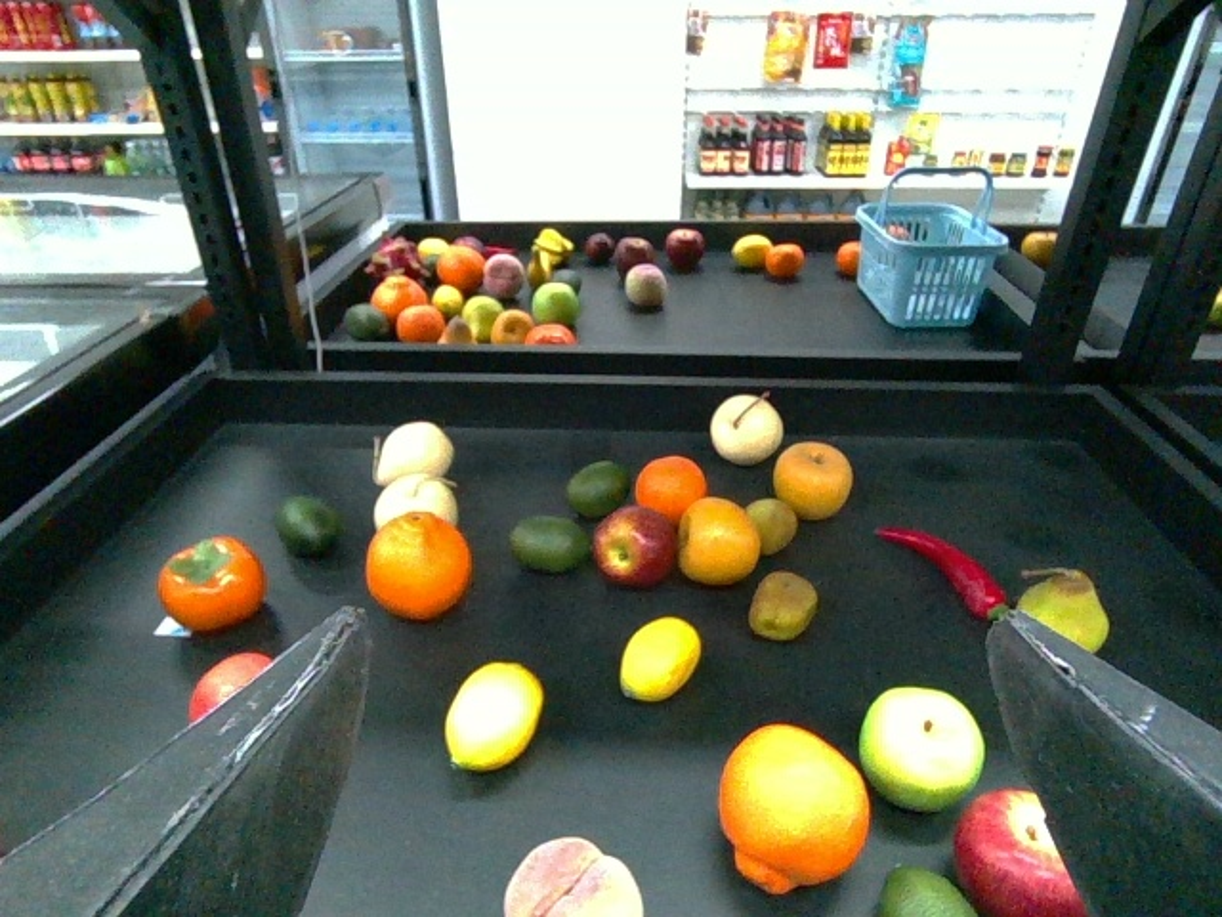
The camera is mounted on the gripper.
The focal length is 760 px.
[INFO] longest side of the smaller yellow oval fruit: 8.3 cm
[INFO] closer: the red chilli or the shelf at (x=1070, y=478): The red chilli
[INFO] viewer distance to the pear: 64.4 cm
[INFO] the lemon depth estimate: 56.4 cm
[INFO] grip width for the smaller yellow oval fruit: 5.8 cm
